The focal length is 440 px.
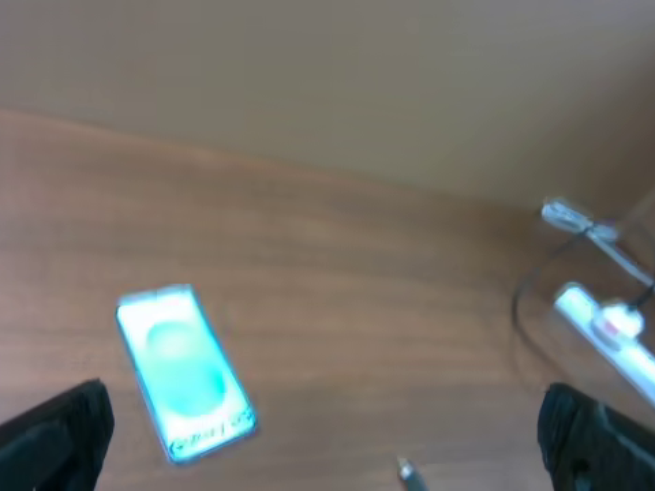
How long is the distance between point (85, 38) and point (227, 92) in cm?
16.9

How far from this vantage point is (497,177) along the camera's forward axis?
826mm

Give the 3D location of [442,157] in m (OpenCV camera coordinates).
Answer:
(0.198, -0.151, 0.757)

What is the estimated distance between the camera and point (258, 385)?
37.8cm

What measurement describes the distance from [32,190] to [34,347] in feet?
0.633

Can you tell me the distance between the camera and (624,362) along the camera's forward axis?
0.595m

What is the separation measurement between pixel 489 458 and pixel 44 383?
1.236 feet

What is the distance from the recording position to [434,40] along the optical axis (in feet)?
1.992

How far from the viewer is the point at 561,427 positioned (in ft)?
0.283

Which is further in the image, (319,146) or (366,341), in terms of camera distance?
(319,146)

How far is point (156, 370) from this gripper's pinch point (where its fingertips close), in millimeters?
292

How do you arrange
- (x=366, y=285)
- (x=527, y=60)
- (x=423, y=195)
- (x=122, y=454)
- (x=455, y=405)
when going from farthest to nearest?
(x=423, y=195), (x=527, y=60), (x=366, y=285), (x=455, y=405), (x=122, y=454)

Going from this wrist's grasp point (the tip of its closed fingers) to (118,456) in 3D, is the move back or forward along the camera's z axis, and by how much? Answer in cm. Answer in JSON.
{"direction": "forward", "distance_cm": 20.3}

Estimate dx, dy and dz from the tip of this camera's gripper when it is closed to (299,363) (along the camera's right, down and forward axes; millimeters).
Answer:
(-26, 75, 315)

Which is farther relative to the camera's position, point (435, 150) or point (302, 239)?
point (435, 150)

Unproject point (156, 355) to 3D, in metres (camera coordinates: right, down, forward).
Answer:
(-0.137, 0.088, 0.355)

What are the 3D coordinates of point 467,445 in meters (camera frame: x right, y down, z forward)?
(0.130, 0.186, 0.408)

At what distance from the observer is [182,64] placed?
54.8 cm

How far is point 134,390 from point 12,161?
30.4cm

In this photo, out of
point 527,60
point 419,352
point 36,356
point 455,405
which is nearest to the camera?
point 36,356

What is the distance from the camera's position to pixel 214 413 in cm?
33.6

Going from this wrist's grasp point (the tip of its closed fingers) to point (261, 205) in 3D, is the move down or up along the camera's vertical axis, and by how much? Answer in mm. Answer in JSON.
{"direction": "up", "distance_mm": 86}

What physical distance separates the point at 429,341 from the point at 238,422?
0.242m

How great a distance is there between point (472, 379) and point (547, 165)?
1.763 feet

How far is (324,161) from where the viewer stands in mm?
701

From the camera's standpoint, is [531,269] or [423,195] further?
[423,195]

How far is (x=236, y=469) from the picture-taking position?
319 millimetres
